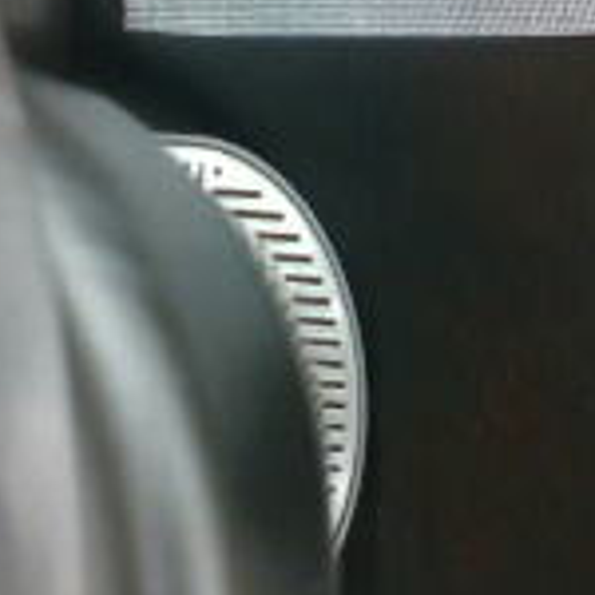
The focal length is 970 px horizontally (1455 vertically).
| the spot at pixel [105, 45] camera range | 0.426 m |
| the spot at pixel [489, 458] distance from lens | 0.427 m |
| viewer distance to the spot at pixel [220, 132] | 0.427 m |
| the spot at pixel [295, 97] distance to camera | 0.428 m |
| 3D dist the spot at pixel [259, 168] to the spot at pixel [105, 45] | 0.082 m |
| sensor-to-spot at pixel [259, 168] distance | 0.406 m |
